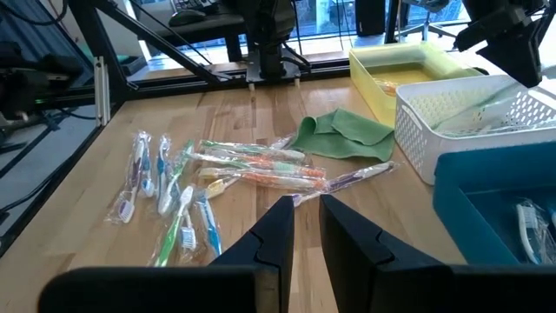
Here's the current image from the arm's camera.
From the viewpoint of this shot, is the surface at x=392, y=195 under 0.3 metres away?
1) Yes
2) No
2
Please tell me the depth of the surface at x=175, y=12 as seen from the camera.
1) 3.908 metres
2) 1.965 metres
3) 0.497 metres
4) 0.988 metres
4
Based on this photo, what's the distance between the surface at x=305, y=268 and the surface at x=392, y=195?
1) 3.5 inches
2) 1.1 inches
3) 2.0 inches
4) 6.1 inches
4
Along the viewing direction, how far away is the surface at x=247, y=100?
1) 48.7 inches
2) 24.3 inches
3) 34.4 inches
2
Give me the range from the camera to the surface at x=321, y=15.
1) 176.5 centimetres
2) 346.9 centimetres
2
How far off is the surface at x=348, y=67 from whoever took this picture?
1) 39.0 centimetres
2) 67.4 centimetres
2
